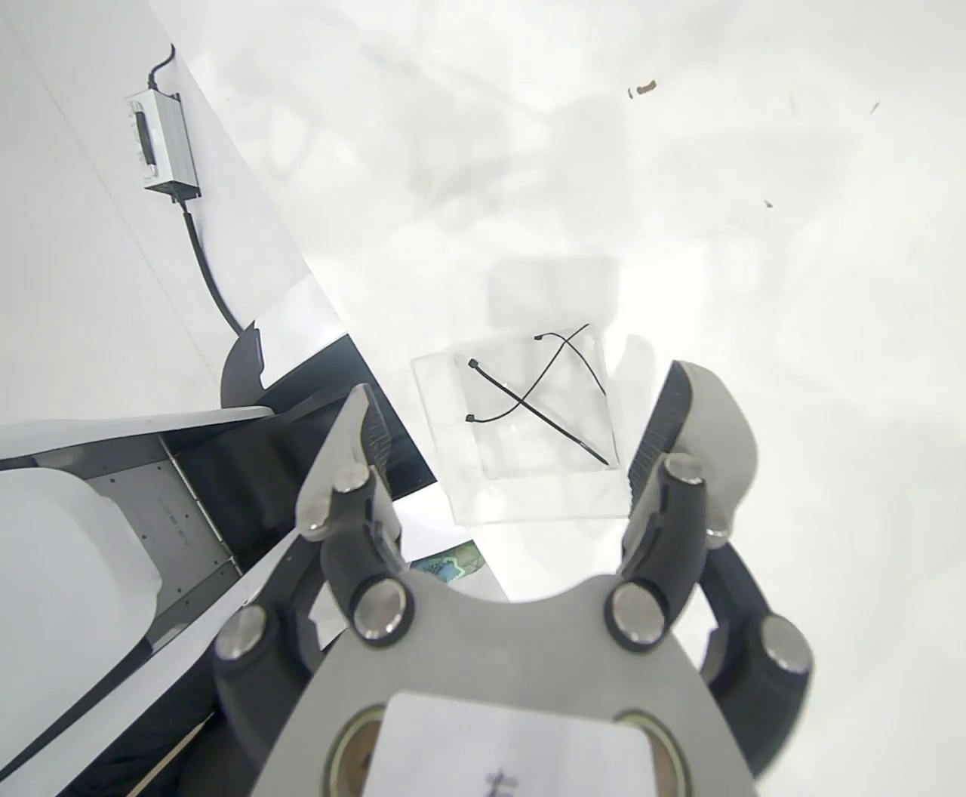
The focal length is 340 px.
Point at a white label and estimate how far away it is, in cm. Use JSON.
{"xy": [438, 746], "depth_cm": 4.4}
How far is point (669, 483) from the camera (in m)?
0.080
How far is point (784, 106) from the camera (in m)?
0.142
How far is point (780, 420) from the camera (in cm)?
16.5
